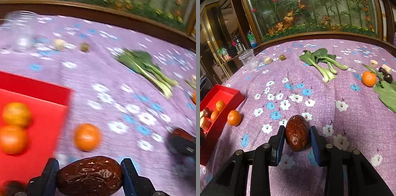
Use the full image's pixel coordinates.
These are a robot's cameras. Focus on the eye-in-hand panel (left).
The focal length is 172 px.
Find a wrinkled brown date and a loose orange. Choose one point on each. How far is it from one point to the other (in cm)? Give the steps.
Wrinkled brown date: at (90, 177), depth ≈ 10.1 cm
Loose orange: at (87, 136), depth ≈ 19.8 cm
Difference across the image ≈ 1.5 cm
Depth difference = 19.8 − 10.1 = 9.7 cm
Straight-line distance = √(difference across the image² + depth difference²) = √(1.5² + 9.7²) = 9.8 cm
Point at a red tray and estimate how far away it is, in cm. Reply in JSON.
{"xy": [12, 87], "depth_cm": 24.3}
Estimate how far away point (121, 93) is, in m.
0.310
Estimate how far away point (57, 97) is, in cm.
24.7
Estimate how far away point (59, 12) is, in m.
1.096
